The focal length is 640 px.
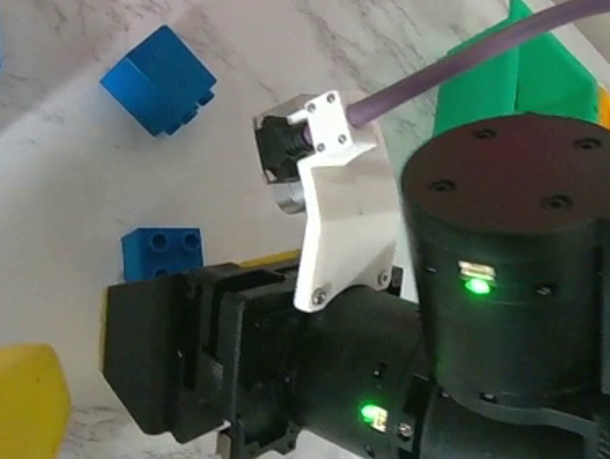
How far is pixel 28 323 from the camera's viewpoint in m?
0.28

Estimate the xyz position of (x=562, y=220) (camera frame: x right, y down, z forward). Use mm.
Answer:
(52, -2, 125)

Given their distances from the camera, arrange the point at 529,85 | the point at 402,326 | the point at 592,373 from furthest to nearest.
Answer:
1. the point at 529,85
2. the point at 402,326
3. the point at 592,373

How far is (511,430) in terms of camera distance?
6.77 inches

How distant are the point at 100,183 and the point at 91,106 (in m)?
0.04

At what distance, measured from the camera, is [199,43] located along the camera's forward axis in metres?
0.37

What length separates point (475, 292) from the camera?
0.450 ft

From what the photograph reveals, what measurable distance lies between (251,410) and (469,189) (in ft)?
0.38

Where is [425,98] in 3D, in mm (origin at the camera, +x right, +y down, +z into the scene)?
(94, -102, 487)

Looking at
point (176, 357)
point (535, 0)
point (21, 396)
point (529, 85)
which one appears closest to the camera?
point (21, 396)

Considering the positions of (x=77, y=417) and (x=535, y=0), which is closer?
(x=77, y=417)

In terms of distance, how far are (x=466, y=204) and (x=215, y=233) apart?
0.732ft

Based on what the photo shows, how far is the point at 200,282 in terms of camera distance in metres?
0.22

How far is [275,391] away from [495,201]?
0.12 meters

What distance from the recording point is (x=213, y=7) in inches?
14.92

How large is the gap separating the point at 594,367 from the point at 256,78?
0.29m

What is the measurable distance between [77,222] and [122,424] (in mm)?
92

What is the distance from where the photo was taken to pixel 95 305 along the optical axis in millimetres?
299

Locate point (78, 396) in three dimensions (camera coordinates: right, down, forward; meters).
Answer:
(-0.095, 0.070, 0.286)

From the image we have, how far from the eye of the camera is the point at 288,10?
0.42 metres

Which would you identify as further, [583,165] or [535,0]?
[535,0]

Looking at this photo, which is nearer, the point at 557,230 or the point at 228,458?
the point at 557,230

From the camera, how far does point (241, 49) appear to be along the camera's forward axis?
1.262 ft
